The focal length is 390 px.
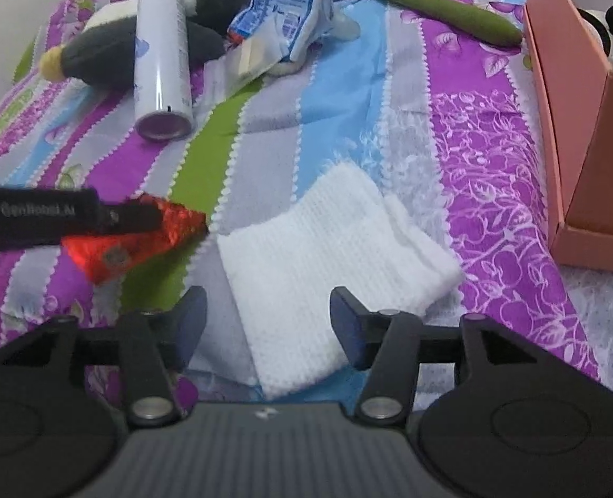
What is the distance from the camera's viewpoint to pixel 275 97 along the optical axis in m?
0.342

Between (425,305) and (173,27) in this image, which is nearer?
(425,305)

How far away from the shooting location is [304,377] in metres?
0.195

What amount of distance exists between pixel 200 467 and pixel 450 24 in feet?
1.491

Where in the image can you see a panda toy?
[607, 27]

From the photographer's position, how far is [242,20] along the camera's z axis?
0.424 metres

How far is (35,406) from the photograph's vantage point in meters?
0.054

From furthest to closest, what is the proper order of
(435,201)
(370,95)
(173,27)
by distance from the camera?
(173,27) → (370,95) → (435,201)

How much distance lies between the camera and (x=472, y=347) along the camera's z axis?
8.5 centimetres

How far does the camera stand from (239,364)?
20.8cm

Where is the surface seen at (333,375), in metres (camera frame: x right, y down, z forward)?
(0.015, 0.067, 0.198)

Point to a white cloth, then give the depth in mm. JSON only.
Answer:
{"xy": [330, 256], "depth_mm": 232}

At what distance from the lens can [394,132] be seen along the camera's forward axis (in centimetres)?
28.2

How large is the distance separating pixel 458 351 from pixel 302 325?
0.414 feet

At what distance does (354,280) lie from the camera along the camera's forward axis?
0.709ft

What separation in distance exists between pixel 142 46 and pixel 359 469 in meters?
0.419

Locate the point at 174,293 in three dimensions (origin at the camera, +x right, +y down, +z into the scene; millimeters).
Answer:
(-86, 30, 244)

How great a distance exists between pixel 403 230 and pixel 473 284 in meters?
0.051

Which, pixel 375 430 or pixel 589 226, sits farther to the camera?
pixel 589 226
